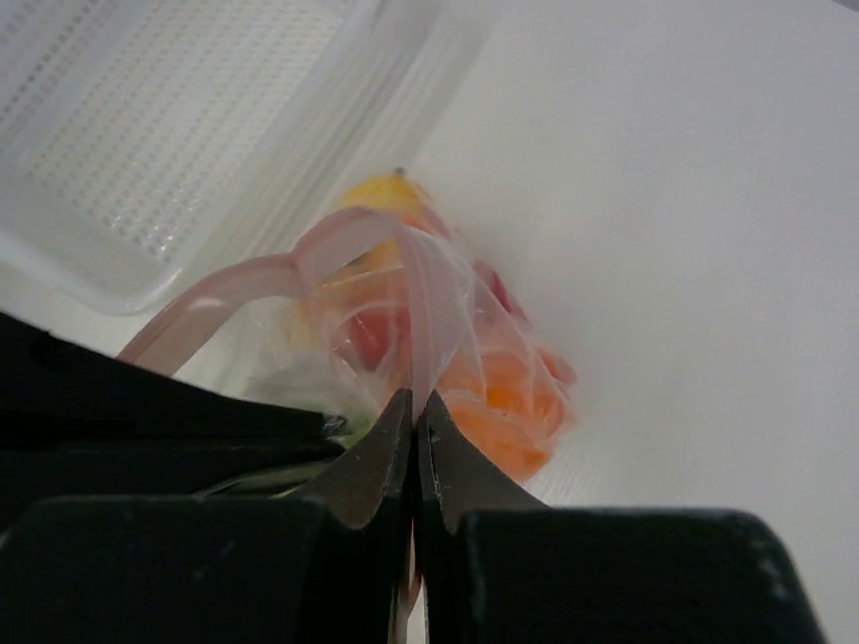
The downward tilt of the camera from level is 80°.
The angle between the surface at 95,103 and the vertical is 88°.
